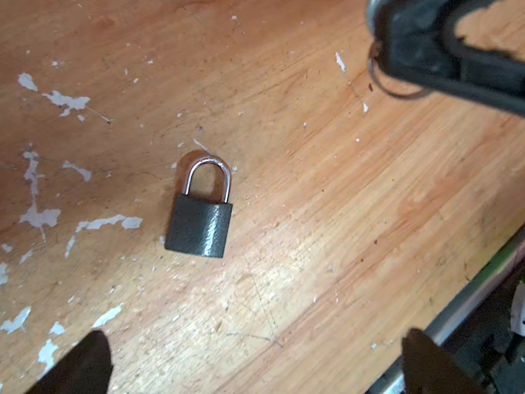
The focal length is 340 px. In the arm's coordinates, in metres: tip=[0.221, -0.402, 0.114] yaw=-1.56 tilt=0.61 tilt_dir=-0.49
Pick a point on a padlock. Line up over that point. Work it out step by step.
Padlock: pixel (200, 217)
Where the gripper would land: (192, 263)
Error right in the image ≈ 0.001 m
Error up in the image ≈ 0.025 m
Image right, in the arm's axes = (cos(yaw), sin(yaw)) = (cos(-1.56), sin(-1.56)) = (0.011, -1.000)
Image up, in the arm's axes = (-sin(yaw), cos(yaw)) = (1.000, 0.011)
Move = error right × image right + error up × image up = 0.001 × (0.011, -1.000) + 0.025 × (1.000, 0.011) = (0.025, -0.001) m
New position = tip + move = (0.221, -0.402) + (0.025, -0.001) = (0.246, -0.403) m
Length of the move = √(0.025² + (-0.001)²) = 0.025 m
Already lined up (within 0.02 m)? 0.025 ≥ 0.02, so no
